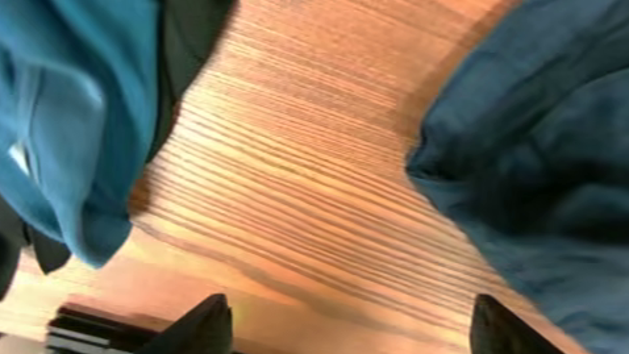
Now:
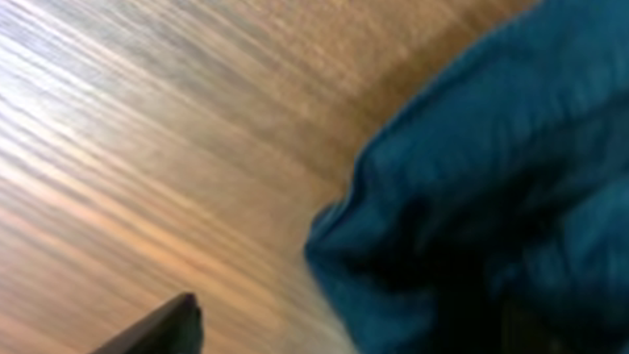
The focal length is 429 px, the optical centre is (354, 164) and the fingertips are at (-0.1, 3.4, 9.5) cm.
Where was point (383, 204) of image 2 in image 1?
[437, 142]
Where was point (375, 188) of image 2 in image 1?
[430, 134]
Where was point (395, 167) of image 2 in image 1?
[439, 123]
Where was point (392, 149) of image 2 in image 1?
[437, 114]
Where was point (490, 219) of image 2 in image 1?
[494, 137]
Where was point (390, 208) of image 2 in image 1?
[440, 143]
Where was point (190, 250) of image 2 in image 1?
[344, 186]
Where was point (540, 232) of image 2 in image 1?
[520, 140]
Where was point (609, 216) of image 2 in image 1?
[558, 124]
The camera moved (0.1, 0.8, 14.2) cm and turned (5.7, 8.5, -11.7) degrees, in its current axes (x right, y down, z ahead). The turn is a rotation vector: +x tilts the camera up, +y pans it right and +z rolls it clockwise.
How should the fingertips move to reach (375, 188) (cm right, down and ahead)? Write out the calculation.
In image 1: (430, 134)
Lens distortion: small
Corrected for the turn = (430, 134) rotated by (-5.7, -8.5, 11.7) degrees = (366, 186)
Disparity in x = 366 - 375 = -9 px, too small to triangulate
Estimated depth ≈ 13.4 cm
Right of the camera = (x - centre x) * depth / focal length = (375 - 354) * 13.4 / 429 = 0.7 cm
Down from the camera = (y - centre y) * depth / focal length = (188 - 164) * 13.4 / 429 = 0.7 cm
Offset = (right, down, depth) - fingertips = (0.7, 0.7, 13.4) - (-0.1, 3.4, 9.5) = (0.8, -2.7, 3.9) cm
Between the fingers? no
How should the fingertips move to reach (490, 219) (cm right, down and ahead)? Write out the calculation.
In image 1: (494, 137)
Lens distortion: small
Corrected for the turn = (494, 137) rotated by (-5.7, -8.5, 11.7) degrees = (425, 201)
Disparity in x = 425 - 490 = -65 px
Pixels from centre = 425 - 354 = 71 px
Depth = (focal length * move right - pixels from centre * move ahead) / disparity = (429 * 0.1 - 71 * 14.2) / (-65) = (42.9 - 1008.2) / (-65) = -965.3 / (-65) = 14.9 cm
Right of the camera = (x - centre x) * depth / focal length = (490 - 354) * 14.9 / 429 = 4.7 cm
Down from the camera = (y - centre y) * depth / focal length = (219 - 164) * 14.9 / 429 = 1.9 cm
Offset = (right, down, depth) - fingertips = (4.7, 1.9, 14.9) - (-0.1, 3.4, 9.5) = (4.8, -1.5, 5.4) cm
Between the fingers? no
